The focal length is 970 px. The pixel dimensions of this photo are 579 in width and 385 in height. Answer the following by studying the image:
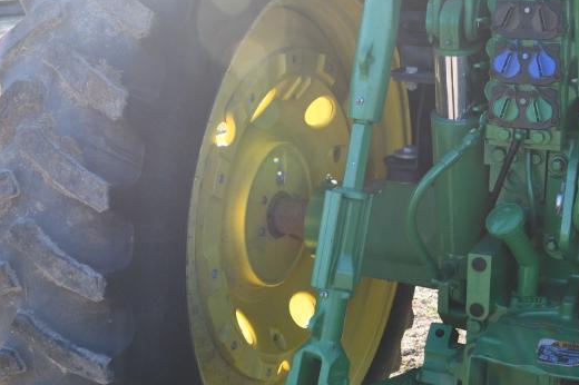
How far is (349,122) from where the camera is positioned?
3241mm

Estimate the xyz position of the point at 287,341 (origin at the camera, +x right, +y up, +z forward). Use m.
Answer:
(-0.01, -0.47, 3.04)

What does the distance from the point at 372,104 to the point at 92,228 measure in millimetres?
680

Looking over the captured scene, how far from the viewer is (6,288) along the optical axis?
228cm

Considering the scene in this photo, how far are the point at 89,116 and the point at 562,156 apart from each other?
1.17 metres

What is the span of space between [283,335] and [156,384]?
0.82 m

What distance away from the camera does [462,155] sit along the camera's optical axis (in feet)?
8.09

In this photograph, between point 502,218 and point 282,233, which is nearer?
point 502,218

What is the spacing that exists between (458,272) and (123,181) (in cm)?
99

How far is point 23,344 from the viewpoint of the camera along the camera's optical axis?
2271 millimetres

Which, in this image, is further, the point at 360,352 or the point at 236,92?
the point at 360,352

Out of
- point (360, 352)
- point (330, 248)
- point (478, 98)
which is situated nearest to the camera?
point (330, 248)

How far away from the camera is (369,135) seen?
7.01ft

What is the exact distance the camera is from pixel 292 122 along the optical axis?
2980 millimetres

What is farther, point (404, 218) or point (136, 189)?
point (404, 218)

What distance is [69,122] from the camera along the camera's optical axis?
219 cm

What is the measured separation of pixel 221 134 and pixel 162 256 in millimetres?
422

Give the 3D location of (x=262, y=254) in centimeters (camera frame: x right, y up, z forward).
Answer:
(-8, -18, 281)

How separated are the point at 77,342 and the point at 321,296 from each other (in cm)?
57

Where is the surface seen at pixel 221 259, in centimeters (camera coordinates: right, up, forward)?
(-18, -18, 259)

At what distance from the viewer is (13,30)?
2367mm

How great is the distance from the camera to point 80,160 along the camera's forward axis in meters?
2.16

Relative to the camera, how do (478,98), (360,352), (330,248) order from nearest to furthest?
(330,248) → (478,98) → (360,352)
